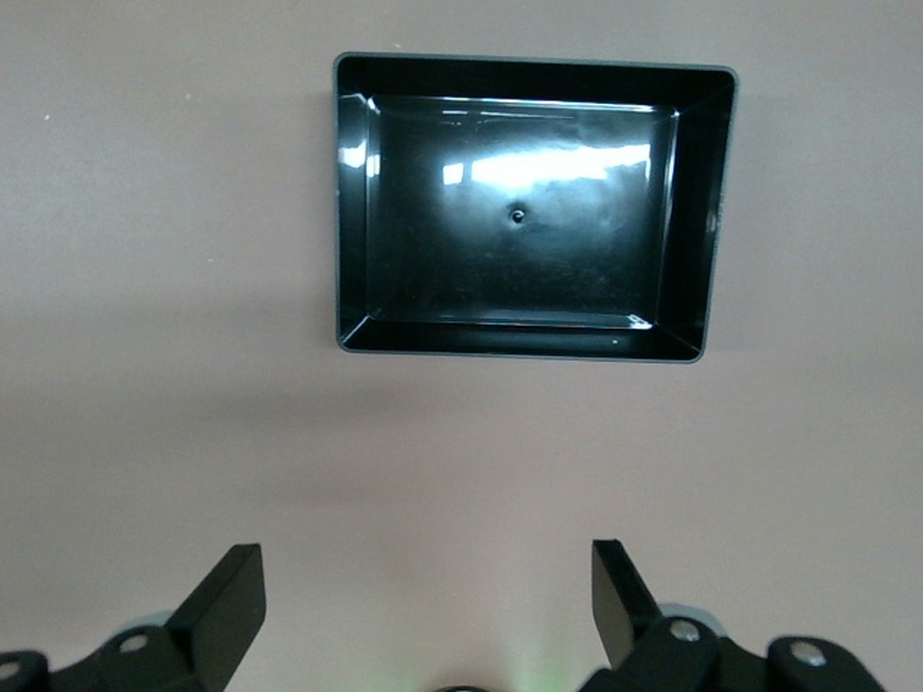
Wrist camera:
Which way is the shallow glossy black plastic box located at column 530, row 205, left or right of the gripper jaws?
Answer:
right
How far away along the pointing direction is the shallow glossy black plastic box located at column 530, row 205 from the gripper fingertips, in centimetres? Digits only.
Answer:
41.4
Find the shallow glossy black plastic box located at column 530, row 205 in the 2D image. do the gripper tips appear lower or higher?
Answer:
lower
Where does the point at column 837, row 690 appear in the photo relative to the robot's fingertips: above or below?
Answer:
below
